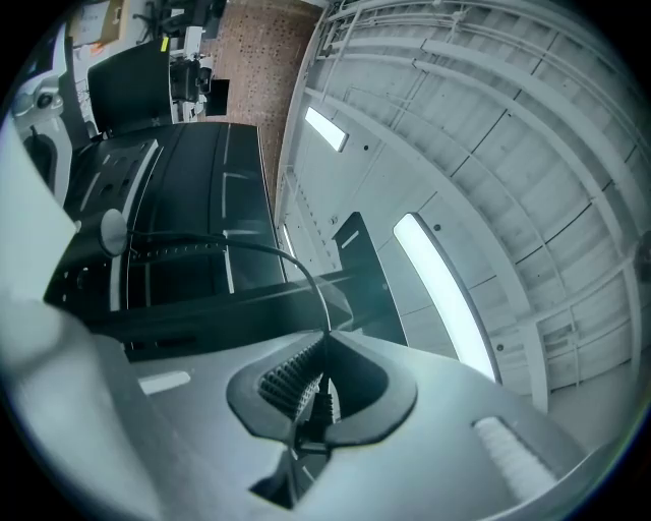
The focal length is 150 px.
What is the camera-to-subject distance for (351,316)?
0.534 ft

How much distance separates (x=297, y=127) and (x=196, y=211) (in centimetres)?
339.5

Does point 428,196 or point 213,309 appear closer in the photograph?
point 213,309

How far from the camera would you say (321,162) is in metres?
2.172

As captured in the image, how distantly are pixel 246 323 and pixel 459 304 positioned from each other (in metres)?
0.855

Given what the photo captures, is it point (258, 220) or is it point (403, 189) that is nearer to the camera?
point (258, 220)

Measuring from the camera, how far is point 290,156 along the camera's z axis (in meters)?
2.991

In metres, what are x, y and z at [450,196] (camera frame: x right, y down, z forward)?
(0.707, -0.357, 0.726)

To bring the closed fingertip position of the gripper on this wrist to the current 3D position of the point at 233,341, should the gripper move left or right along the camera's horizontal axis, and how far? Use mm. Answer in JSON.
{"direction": "left", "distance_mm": 80}

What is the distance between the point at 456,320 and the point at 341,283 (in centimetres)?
79.1

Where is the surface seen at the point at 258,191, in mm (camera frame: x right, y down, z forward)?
(-167, -155, 325)

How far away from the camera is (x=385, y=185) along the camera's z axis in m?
1.325

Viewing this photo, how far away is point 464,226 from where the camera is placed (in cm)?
81.9

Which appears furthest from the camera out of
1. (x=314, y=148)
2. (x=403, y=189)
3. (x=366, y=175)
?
(x=314, y=148)

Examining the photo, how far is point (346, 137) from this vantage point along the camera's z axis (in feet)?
3.856

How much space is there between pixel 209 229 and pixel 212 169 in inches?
6.39

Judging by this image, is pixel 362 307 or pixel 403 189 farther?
pixel 403 189

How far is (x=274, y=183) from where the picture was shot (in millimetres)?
3569

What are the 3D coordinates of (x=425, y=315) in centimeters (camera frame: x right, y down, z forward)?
(83.8, 51.1, 116.0)

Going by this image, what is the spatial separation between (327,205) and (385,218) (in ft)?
3.708

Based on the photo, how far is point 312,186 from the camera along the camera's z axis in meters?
2.571

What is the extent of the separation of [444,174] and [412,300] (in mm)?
1049

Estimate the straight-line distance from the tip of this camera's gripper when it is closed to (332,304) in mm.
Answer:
52

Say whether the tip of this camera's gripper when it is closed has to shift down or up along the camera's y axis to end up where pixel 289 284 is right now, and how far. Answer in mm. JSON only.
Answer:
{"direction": "up", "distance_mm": 25}

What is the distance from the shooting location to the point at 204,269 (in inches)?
8.11

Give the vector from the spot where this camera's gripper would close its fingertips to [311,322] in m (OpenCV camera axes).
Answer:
(-0.012, 0.013, 0.043)

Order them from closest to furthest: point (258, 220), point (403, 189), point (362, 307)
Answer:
point (362, 307)
point (258, 220)
point (403, 189)
